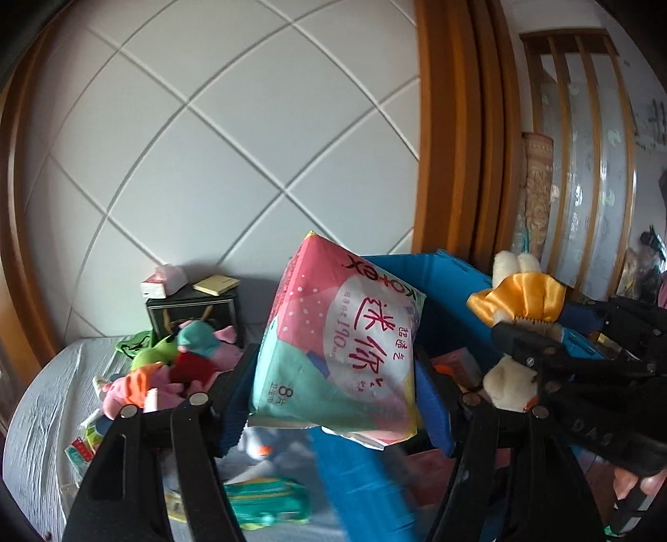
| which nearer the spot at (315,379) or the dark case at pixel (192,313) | the spot at (315,379) |
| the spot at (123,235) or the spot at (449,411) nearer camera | the spot at (449,411) |
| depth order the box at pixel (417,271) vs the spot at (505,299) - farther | the box at pixel (417,271) |
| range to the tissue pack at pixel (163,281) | 58.6 centimeters |
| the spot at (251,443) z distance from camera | 39.0 centimeters |
